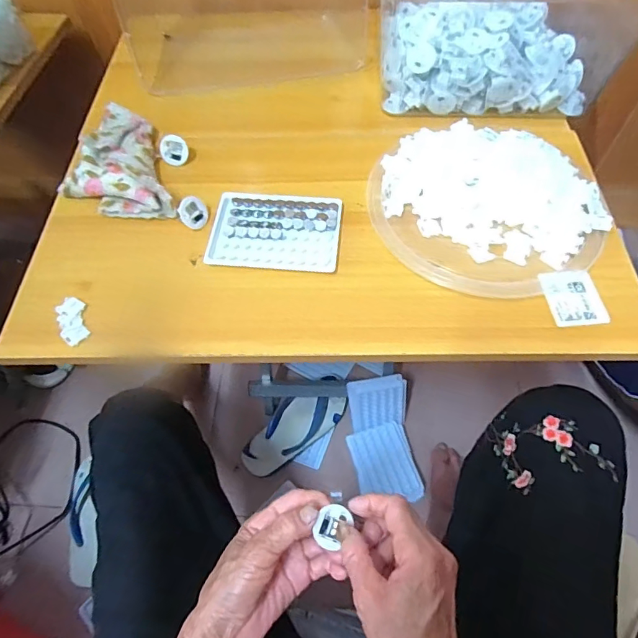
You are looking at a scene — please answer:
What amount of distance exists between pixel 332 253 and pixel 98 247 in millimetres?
233

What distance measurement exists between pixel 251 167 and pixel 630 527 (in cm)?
82.3

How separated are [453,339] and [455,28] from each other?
357 mm

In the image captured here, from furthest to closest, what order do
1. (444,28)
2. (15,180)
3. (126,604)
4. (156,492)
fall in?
(15,180), (444,28), (156,492), (126,604)

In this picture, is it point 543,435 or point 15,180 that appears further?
point 15,180

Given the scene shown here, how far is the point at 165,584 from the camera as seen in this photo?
42.2 cm

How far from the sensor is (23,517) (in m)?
0.74

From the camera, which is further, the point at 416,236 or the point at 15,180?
the point at 15,180

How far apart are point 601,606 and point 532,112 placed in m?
0.50

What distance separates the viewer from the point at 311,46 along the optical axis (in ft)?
2.19

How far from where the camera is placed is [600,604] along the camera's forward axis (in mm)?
356

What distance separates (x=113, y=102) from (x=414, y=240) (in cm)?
41.1

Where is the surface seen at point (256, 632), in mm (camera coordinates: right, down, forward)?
(-47, 234, 342)

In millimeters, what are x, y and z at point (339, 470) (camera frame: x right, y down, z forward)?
(38, 275, 836)

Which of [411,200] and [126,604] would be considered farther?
[411,200]

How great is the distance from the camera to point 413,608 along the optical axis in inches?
11.69

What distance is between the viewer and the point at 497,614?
38.1cm

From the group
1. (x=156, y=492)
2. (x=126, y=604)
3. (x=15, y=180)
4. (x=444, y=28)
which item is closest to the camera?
(x=126, y=604)

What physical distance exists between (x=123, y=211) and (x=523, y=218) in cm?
40.9

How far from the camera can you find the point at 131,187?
470mm

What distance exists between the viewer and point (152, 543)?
0.44 metres

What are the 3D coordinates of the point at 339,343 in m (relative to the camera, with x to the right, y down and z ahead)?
(0.019, 0.022, 0.409)

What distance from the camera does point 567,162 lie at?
48.3 centimetres
